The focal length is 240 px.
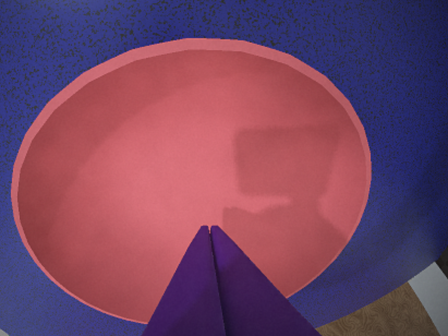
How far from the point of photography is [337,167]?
103 mm

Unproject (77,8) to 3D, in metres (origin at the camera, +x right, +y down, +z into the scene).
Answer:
(-0.057, -0.066, 0.067)

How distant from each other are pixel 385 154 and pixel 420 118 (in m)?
0.047

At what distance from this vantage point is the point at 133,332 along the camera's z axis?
0.219m

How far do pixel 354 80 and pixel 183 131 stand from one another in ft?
0.322

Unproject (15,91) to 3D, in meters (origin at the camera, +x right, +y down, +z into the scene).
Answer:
(-0.097, -0.036, 0.075)

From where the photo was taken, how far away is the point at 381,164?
0.152 meters

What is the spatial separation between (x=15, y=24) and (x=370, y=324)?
78.7 cm

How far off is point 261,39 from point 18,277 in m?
0.265

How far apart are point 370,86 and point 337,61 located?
0.101 feet

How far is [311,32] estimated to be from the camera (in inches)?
3.73

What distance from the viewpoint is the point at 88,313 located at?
0.604 feet

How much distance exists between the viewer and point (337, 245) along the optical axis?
0.119 metres

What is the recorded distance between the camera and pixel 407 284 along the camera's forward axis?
52.5 centimetres

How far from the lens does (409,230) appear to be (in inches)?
9.15

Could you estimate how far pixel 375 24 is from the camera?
3.84 inches

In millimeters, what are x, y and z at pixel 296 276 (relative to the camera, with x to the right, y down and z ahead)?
(48, 68, 135)
